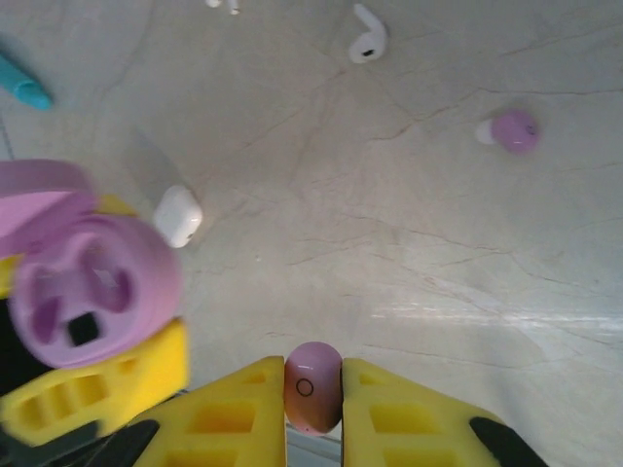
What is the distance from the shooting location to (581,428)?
0.666ft

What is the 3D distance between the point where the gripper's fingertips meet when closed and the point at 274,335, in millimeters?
251

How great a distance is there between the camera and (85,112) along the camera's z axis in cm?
44.0

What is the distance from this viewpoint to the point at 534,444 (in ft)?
0.72

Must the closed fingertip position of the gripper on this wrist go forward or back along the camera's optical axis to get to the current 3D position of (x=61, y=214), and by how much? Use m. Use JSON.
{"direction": "forward", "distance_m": 0.018}

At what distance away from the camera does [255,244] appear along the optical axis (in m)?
0.32

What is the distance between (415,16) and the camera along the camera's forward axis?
202 mm

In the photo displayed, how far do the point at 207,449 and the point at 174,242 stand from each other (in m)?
0.32

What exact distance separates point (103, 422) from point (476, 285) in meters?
0.19

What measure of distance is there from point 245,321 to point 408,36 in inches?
10.44

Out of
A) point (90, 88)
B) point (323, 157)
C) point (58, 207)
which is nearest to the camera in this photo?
point (58, 207)

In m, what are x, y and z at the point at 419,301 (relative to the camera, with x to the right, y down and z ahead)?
(0.071, 0.042, 0.243)

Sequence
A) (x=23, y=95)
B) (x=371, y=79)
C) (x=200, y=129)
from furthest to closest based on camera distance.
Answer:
(x=23, y=95), (x=200, y=129), (x=371, y=79)

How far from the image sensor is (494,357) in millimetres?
222

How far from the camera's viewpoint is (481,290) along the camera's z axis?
0.713 feet

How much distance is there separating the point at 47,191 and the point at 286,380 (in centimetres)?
7.3

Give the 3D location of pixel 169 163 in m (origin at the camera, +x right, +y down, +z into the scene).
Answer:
(-0.131, -0.068, 0.365)

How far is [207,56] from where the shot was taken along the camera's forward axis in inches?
11.82

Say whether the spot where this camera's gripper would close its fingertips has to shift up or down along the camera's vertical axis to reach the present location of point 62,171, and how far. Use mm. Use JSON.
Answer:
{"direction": "up", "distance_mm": 51}

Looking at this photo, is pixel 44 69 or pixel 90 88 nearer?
pixel 90 88

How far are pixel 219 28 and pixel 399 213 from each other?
0.19 meters

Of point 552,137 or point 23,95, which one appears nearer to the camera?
point 552,137

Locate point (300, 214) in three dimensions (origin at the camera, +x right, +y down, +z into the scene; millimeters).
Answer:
(-5, -15, 284)

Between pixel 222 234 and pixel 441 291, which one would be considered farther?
pixel 222 234

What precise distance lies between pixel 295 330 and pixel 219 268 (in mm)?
96

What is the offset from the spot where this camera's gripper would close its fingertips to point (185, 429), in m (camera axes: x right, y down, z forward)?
(-0.022, -0.003, -0.030)

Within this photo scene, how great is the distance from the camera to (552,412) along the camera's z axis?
21.0 centimetres
